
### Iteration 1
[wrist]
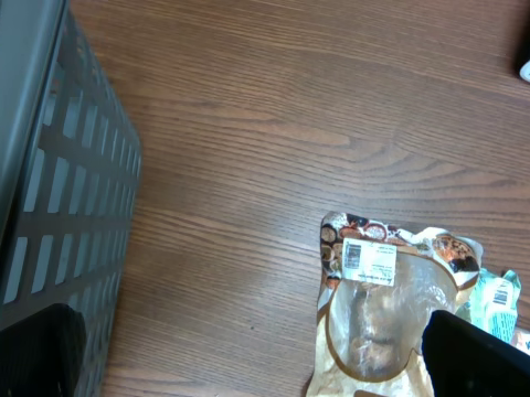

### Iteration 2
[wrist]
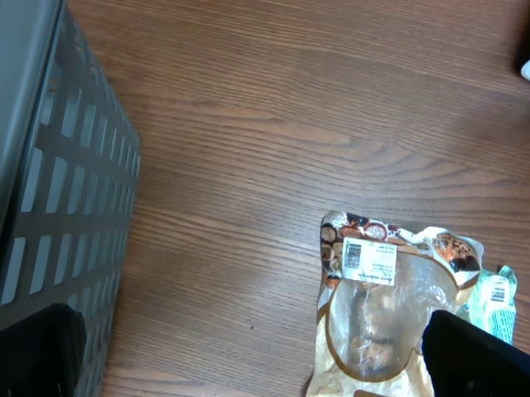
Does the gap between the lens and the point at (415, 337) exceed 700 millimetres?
nope
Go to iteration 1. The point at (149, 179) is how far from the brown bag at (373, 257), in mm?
239
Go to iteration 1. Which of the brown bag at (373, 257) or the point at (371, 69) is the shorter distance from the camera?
brown bag at (373, 257)
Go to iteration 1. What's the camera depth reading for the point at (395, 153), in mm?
393
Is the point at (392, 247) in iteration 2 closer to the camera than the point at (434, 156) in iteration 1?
yep
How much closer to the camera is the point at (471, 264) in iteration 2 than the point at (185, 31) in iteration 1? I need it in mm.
64
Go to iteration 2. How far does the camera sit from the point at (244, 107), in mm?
384
